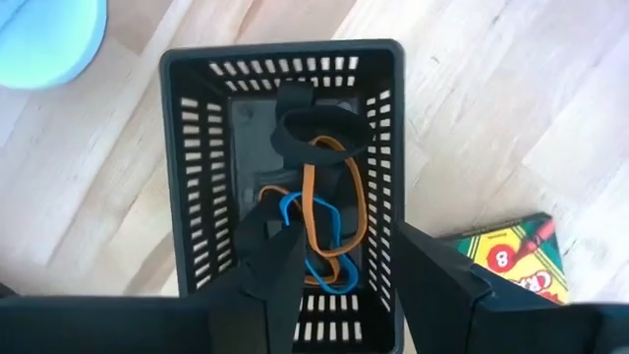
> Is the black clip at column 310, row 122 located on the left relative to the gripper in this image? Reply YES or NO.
YES.
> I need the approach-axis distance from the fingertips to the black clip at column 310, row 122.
8.2 cm.
